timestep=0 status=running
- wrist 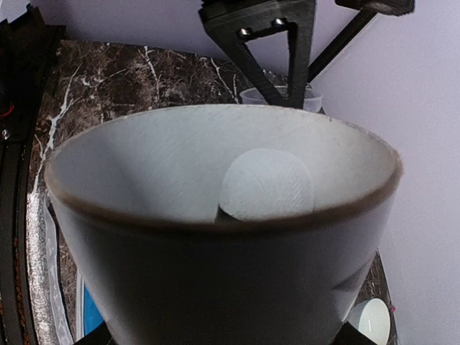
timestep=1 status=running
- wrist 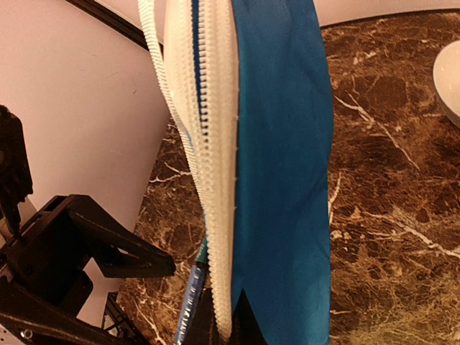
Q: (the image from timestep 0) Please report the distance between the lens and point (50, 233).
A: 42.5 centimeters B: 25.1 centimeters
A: B
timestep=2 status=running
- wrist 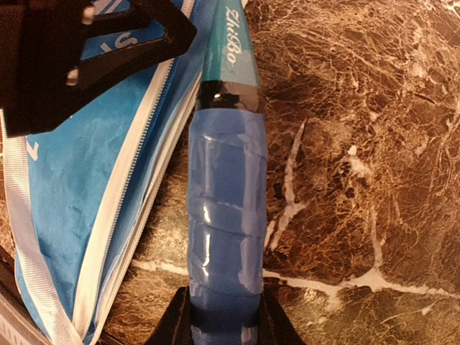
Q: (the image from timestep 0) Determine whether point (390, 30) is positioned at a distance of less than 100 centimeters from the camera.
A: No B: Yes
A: B
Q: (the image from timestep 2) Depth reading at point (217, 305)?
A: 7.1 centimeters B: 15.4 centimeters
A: A
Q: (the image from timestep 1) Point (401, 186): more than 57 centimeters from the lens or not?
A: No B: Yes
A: A
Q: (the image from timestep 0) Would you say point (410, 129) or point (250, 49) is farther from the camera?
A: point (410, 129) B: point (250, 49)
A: B
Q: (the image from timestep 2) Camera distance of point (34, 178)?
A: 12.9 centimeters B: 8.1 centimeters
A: A
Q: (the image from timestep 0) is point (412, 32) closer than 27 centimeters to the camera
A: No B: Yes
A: A
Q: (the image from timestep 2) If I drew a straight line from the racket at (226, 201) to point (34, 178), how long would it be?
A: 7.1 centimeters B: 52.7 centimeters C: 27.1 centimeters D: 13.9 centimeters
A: D
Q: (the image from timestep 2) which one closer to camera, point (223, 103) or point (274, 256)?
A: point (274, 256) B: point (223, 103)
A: B
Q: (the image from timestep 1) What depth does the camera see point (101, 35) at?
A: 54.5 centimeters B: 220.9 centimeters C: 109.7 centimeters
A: A
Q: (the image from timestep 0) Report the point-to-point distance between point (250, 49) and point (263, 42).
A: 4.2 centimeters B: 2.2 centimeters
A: A
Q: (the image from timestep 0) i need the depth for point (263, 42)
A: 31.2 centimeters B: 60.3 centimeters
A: B
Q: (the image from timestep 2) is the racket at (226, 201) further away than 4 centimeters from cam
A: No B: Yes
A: B
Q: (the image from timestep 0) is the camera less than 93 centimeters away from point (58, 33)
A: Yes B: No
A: A
